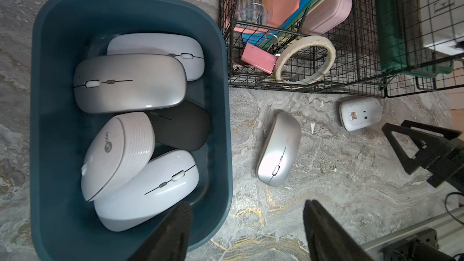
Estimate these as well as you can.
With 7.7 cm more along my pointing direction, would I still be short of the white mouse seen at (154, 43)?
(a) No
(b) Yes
b
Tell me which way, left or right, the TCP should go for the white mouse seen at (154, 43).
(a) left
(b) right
a
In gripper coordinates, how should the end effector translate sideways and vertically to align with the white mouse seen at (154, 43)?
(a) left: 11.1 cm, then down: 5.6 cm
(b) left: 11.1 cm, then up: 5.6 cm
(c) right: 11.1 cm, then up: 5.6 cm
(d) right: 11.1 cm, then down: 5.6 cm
b
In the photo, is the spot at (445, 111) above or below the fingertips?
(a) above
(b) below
a
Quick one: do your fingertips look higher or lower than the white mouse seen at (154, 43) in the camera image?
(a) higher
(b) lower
b
